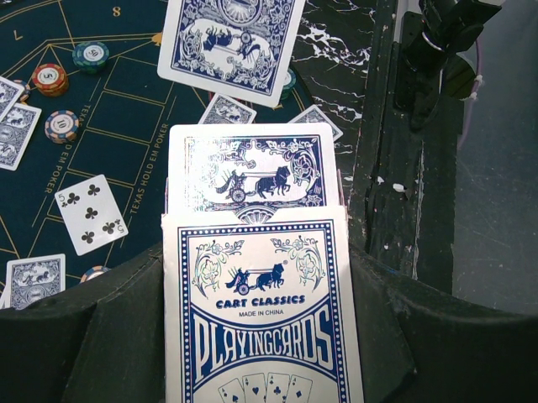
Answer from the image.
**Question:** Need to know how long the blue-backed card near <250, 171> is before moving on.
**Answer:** 62mm

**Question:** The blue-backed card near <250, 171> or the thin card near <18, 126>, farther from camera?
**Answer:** the thin card

